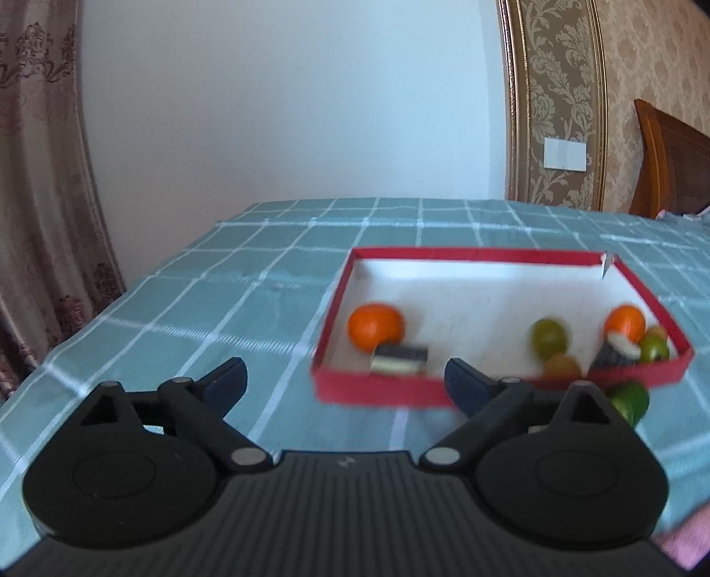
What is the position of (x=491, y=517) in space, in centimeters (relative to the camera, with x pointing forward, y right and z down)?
(4.2, 2.5, 4.0)

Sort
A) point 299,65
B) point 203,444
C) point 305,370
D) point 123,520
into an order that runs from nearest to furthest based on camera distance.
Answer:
1. point 123,520
2. point 203,444
3. point 305,370
4. point 299,65

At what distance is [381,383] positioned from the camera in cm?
19.2

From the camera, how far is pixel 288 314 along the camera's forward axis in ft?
1.038

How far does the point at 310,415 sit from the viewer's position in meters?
0.205

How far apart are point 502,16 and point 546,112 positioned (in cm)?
29.4

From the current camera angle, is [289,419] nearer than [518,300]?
Yes

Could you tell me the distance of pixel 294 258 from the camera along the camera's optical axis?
1.413 ft

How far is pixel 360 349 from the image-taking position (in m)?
0.240

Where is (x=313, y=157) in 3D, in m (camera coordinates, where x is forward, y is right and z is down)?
(0.830, -0.085, -0.326)

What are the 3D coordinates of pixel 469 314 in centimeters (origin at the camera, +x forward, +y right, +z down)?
(28.5, 11.2, 3.0)

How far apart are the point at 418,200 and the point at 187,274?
0.461 metres

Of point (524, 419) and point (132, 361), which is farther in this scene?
point (132, 361)

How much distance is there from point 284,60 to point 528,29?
2.194 ft

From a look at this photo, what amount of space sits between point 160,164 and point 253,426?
2.858 feet

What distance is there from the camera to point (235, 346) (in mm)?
275

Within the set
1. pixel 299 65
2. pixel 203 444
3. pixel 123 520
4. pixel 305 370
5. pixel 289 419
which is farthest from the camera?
pixel 299 65

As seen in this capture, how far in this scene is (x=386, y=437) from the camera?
185 millimetres

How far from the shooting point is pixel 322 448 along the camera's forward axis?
0.596 ft

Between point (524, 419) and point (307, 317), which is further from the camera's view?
point (307, 317)

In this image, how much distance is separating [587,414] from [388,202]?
60.7cm

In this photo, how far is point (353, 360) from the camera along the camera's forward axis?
0.242m

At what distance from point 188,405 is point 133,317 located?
0.321 m
